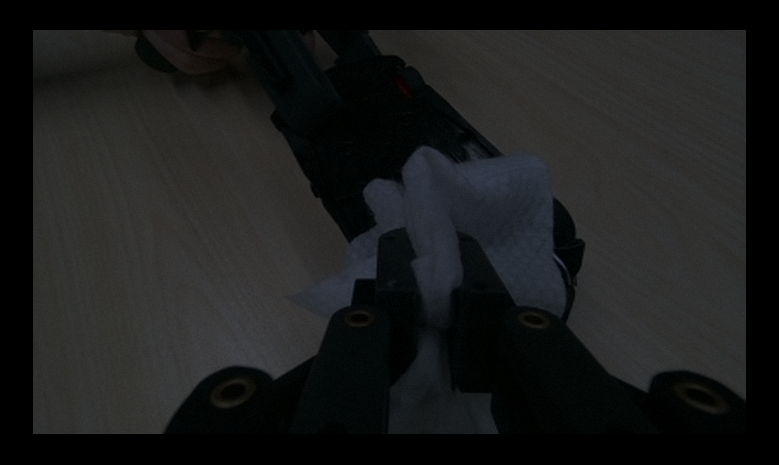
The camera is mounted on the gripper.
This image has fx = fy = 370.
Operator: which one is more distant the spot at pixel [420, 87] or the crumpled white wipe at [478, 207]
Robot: The spot at pixel [420, 87] lies farther out.
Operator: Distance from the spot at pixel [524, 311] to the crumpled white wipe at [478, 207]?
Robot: Approximately 3.6 cm.
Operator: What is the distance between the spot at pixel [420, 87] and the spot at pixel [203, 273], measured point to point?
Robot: Best guess: 12.4 cm.
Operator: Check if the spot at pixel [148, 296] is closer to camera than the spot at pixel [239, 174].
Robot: Yep
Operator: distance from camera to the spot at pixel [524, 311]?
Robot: 7.0 cm from the camera.
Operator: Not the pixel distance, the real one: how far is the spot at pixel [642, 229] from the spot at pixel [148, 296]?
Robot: Best guess: 21.1 cm.
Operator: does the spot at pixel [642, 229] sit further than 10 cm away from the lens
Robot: Yep
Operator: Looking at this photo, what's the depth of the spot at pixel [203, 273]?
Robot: Roughly 15.9 cm from the viewpoint.
